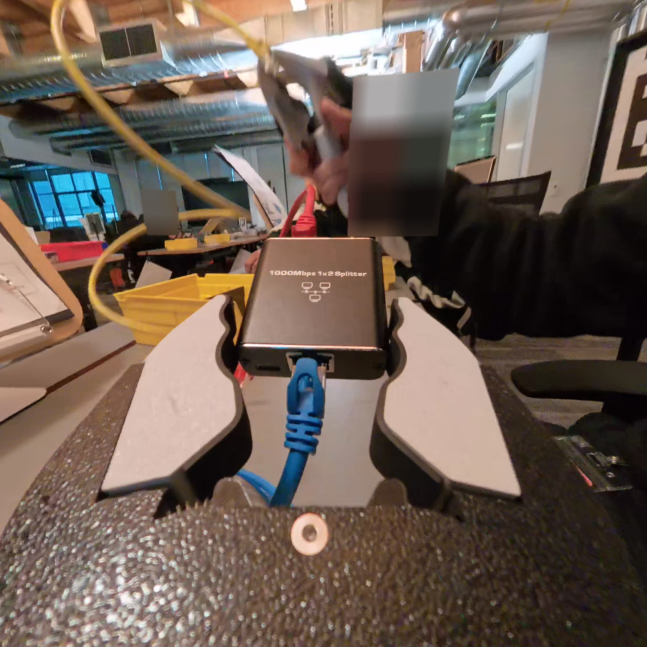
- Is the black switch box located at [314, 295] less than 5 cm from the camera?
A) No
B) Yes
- A)
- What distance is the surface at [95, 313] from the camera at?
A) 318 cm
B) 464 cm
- A)
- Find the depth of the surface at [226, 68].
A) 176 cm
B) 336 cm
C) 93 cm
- B)
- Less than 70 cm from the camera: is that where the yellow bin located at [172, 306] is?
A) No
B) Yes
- B)
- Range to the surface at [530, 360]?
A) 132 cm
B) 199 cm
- B)
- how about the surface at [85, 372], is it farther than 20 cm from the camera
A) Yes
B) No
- A)
